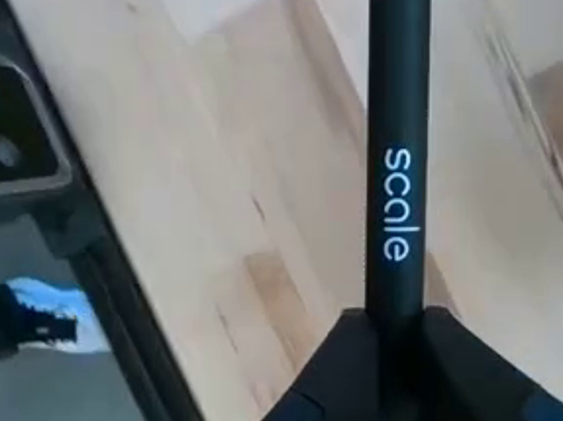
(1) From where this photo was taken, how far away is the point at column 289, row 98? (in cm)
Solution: 19.5cm.
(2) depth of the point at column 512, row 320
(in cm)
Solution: 17.7cm.
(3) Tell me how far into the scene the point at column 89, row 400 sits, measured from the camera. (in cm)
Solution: 118.3cm.
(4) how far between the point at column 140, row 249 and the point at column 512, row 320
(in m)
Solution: 0.123m.
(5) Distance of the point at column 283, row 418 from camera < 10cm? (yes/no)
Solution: Yes.
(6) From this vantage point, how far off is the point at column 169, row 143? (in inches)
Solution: 8.3in.
